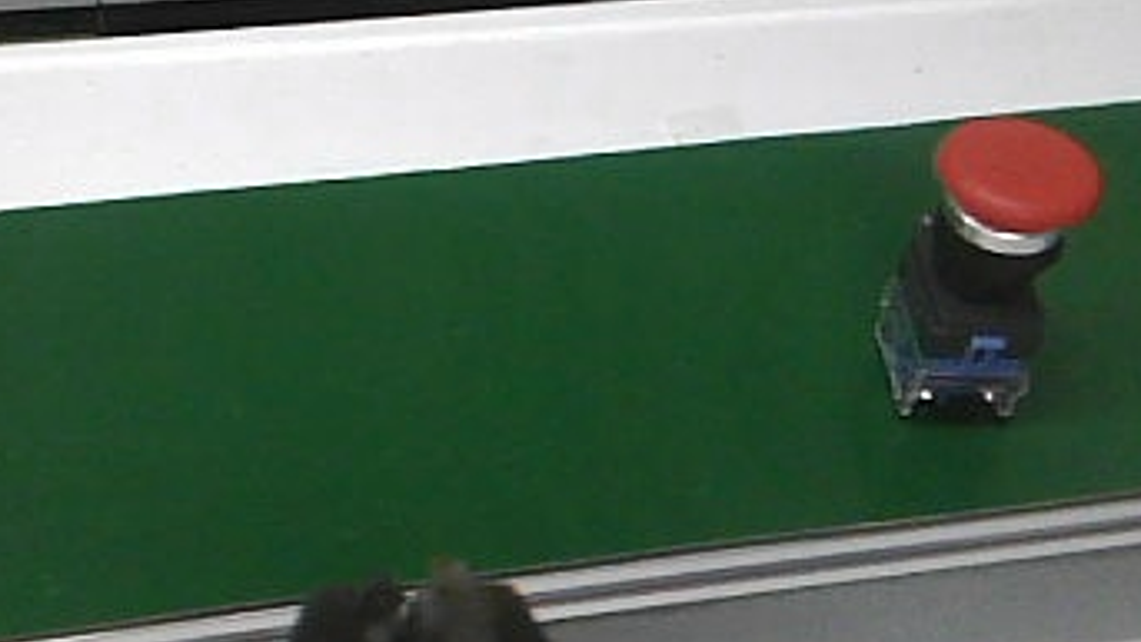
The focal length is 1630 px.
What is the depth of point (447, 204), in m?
0.488
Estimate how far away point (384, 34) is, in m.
0.659
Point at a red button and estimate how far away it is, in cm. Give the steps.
Position in the image: (1016, 174)
Endpoints: (939, 174), (1102, 174)
Span in pixels = 1102 − 939 = 163 px
Physical span ≈ 3.9 cm
Depth = focal length × physical span / span in pixels = 1630 × 3.9 / 163 = 39.0 cm
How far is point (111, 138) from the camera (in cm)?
61.0
